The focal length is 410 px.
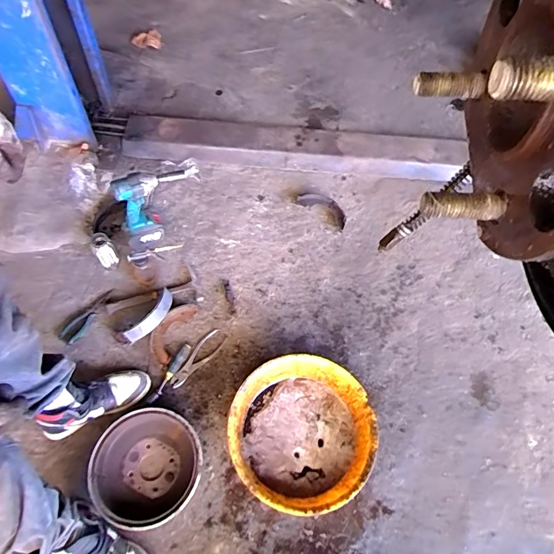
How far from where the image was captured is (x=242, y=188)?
1.498m

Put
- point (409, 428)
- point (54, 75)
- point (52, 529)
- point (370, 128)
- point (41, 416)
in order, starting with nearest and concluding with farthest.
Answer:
point (52, 529), point (41, 416), point (409, 428), point (54, 75), point (370, 128)

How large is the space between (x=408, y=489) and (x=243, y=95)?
160.6cm

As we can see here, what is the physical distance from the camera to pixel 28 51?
1156 mm

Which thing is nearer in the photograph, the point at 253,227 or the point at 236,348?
the point at 236,348

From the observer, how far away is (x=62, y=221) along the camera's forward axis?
4.312ft

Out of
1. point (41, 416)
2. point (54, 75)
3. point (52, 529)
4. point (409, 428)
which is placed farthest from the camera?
point (54, 75)

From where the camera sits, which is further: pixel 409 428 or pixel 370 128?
pixel 370 128

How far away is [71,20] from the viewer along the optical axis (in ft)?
4.362

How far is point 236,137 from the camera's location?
1.588 m

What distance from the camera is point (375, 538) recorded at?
94.8 centimetres

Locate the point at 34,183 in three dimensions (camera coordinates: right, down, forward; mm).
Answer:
(-803, -309, 1341)

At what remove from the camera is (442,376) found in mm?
1178

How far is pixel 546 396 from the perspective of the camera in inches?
45.44

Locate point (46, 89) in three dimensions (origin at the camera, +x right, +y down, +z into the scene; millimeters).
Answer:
(-708, -576, 1245)

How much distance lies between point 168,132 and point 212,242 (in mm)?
530

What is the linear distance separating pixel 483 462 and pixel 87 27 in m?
1.767

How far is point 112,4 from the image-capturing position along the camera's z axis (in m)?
2.135

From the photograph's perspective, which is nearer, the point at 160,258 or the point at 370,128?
the point at 160,258

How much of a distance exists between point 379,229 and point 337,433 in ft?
2.386

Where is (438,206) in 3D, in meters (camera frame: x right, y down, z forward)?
(0.071, -0.031, 0.178)

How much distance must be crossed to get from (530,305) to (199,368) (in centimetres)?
105.7

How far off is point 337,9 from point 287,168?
4.318ft
